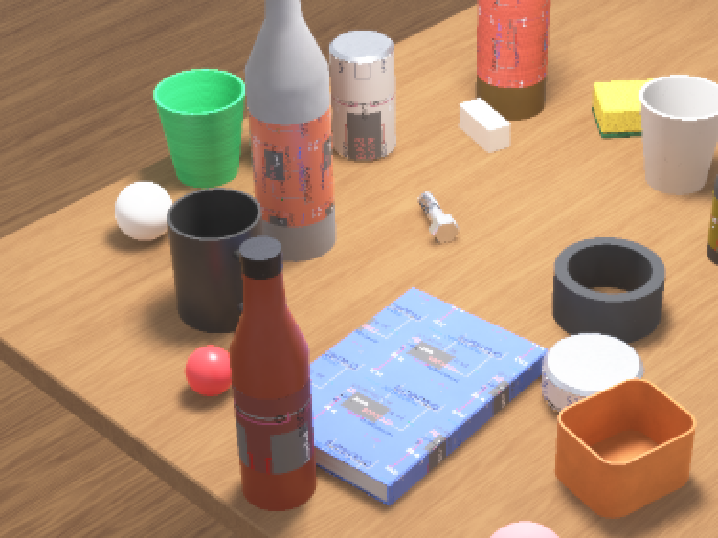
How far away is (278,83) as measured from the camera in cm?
143.7

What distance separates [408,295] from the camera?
4.787 ft

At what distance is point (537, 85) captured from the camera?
5.696 ft

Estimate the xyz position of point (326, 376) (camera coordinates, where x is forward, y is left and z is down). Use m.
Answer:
(1.368, 0.028, 0.091)

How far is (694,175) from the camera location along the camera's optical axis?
1.608 metres

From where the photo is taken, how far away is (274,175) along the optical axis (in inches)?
58.77

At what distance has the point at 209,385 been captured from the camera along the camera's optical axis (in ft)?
4.467

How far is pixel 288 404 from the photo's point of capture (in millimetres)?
1208

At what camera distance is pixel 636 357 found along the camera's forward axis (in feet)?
4.452

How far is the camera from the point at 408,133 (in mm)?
1735

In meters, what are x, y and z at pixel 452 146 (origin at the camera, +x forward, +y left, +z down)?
(1.710, -0.099, -0.129)

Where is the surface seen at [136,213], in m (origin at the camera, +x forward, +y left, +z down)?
(1.544, 0.211, -0.053)
